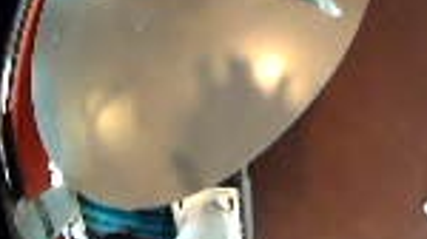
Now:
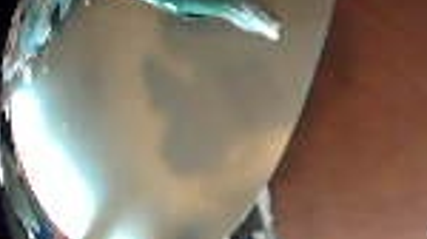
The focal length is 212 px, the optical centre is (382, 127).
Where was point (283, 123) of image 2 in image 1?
[331, 68]
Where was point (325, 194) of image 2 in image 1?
[310, 232]
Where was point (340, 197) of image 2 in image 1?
[324, 237]
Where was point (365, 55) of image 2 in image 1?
[355, 99]
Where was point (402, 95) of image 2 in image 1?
[385, 137]
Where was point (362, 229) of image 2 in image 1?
out of view
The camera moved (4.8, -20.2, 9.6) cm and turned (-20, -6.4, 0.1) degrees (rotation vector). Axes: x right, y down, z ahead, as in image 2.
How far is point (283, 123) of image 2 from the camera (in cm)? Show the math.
Match in image 1: (331, 68)
Lens distortion: too large to triangulate
Estimated depth ≈ 19.3 cm
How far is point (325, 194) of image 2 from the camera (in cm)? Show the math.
Match in image 1: (310, 232)
Lens distortion: too large to triangulate
Estimated depth ≈ 113.1 cm
